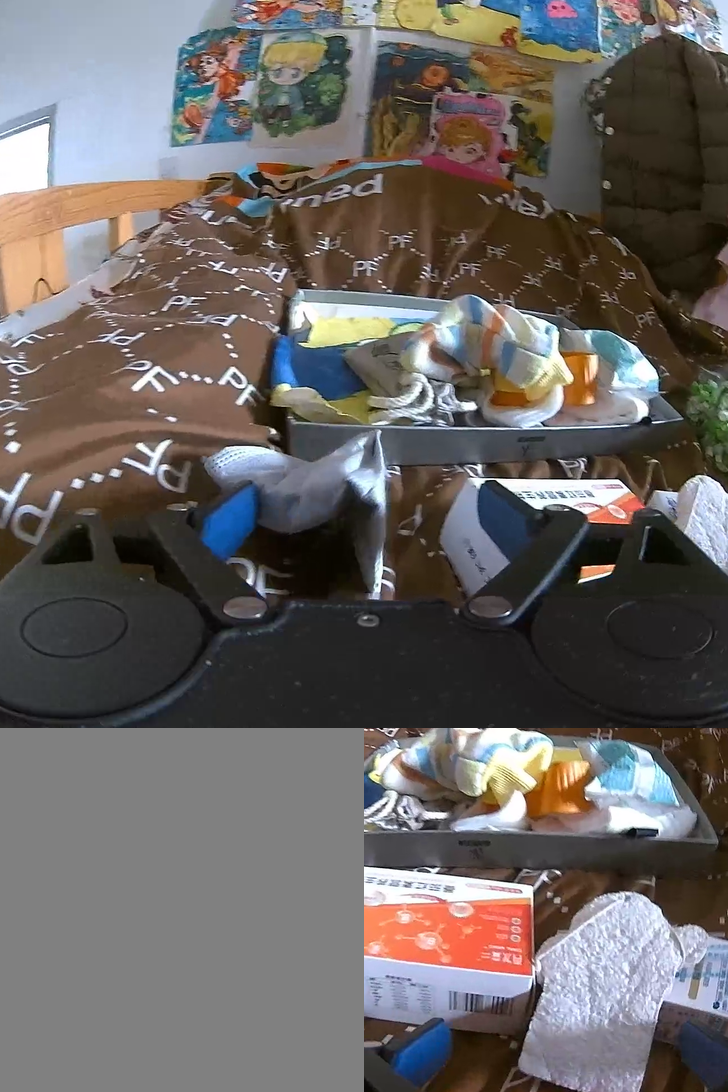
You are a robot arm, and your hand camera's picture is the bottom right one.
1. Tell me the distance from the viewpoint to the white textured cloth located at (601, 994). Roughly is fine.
about 16 cm
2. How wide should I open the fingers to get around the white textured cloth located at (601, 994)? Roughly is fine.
about 6 cm
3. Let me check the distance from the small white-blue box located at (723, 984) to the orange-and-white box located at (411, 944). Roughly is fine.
about 15 cm
